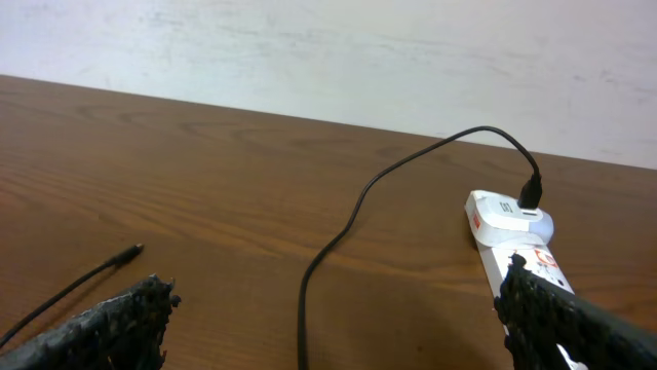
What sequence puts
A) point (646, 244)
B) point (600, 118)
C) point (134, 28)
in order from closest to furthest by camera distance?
point (646, 244) < point (600, 118) < point (134, 28)

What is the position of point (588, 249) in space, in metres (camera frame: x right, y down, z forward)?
(0.296, 0.074, 0.370)

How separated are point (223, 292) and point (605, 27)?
24.08 inches

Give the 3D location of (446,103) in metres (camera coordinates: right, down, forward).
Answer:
(0.205, -0.136, 0.566)

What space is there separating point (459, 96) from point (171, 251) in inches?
19.26

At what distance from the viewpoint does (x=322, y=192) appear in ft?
1.39

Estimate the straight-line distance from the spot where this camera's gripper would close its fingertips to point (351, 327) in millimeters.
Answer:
192

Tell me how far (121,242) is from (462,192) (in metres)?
0.41

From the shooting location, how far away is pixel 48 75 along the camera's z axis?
0.66m

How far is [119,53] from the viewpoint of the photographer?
61.4 centimetres

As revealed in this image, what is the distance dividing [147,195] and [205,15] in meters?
0.34

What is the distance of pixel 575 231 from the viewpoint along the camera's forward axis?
39.4 cm

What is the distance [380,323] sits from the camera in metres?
0.27

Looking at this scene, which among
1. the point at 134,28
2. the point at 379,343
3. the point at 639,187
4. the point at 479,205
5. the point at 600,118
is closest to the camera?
the point at 379,343

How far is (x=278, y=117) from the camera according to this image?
2.027ft

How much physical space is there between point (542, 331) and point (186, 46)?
0.65m

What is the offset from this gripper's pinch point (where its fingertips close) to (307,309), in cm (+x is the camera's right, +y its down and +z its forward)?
(-1.5, 7.1, 18.3)

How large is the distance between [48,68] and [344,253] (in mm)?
717

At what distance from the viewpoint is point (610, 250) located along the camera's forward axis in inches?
14.58

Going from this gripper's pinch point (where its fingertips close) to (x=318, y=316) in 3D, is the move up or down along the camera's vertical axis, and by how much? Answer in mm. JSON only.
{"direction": "down", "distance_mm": 74}

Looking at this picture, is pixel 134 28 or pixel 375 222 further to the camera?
pixel 134 28

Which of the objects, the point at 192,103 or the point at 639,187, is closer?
the point at 639,187

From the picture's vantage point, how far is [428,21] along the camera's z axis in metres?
0.51

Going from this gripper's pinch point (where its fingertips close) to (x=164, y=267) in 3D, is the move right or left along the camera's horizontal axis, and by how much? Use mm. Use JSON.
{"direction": "left", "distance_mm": 147}

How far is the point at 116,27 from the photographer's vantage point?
589 millimetres

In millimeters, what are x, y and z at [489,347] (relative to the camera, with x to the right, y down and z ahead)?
(129, 129, 259)

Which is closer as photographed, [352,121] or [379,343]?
[379,343]
